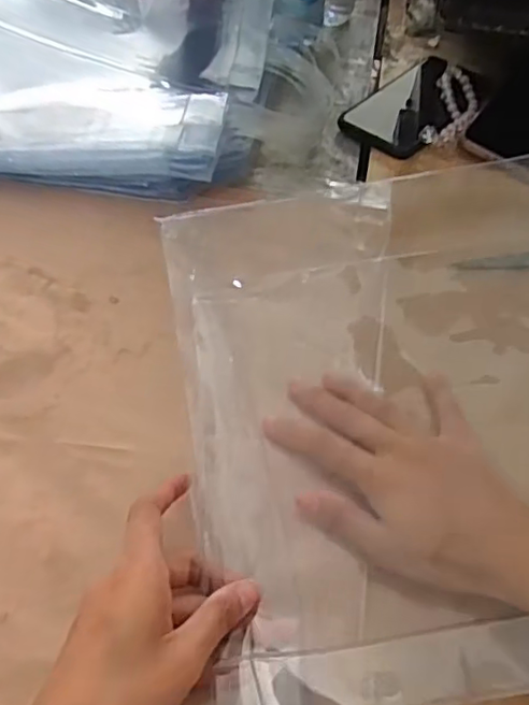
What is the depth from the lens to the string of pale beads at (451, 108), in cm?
58.2
